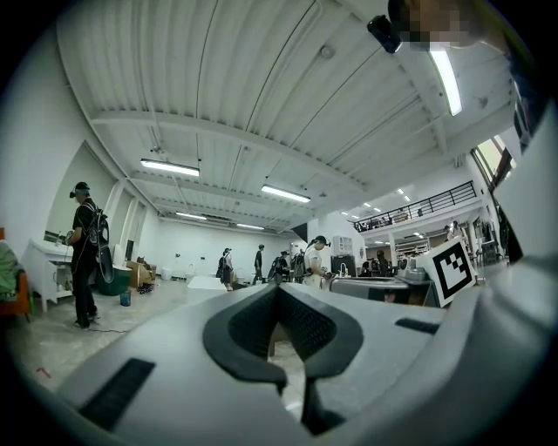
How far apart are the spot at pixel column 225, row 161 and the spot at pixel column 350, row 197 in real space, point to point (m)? The spot at pixel column 225, row 161 and the spot at pixel column 350, row 197 sit about 3.126 m from each other.
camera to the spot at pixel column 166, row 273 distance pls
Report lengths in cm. The spot at pixel column 166, row 273 sits 386.3 cm from the camera.
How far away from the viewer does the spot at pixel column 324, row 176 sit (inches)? The spot at pixel column 324, row 176 is at a depth of 104.1 in.
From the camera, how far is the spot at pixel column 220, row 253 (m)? The spot at pixel column 220, row 253 sits 4.713 m from the camera.
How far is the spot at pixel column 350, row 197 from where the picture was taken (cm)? The spot at pixel column 350, row 197 appears at a camera distance of 324.2 cm.
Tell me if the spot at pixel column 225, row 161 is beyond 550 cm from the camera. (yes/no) no
